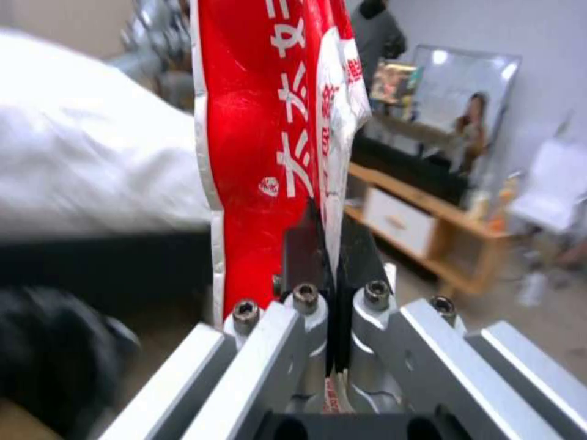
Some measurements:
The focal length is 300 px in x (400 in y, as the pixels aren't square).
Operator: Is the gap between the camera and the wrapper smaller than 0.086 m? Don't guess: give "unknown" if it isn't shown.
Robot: nope
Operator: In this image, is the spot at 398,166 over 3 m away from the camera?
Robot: nope
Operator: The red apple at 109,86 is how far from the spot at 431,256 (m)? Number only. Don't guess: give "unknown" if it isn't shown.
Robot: unknown
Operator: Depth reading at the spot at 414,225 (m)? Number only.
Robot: 1.71
